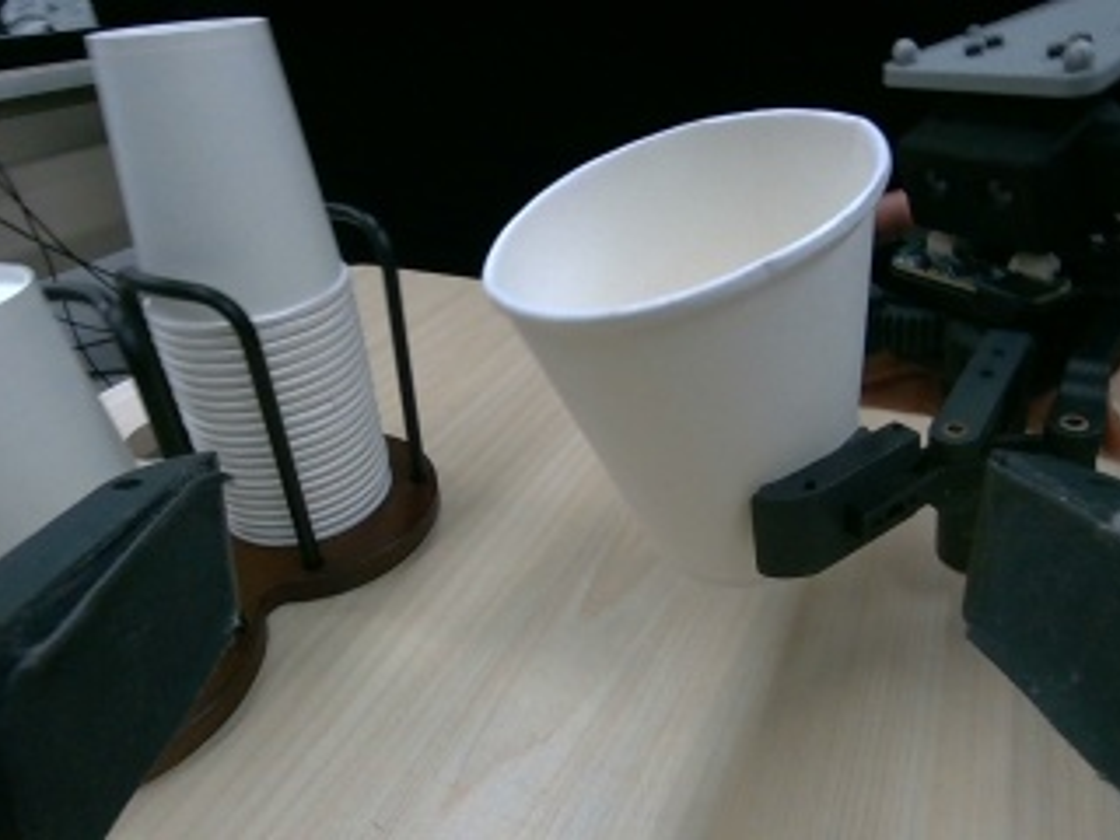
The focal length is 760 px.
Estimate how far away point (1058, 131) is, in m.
0.179
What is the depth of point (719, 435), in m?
0.150
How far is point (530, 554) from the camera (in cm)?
31.2
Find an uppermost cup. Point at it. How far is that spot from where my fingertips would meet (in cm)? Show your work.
Where the fingertips would meet: pixel (603, 471), depth ≈ 11.4 cm
Uppermost cup: pixel (222, 194), depth ≈ 24.1 cm
Forward = object depth − fingertip depth = 24.1 − 11.4 = 12.7 cm
Right of the fingertips ≈ -11.0 cm
Down from the fingertips ≈ -8.0 cm
Straight-line distance = √(forward² + right² + down²) = √(12.7² + (-11.0)² + (-8.0)²) = 18.6 cm
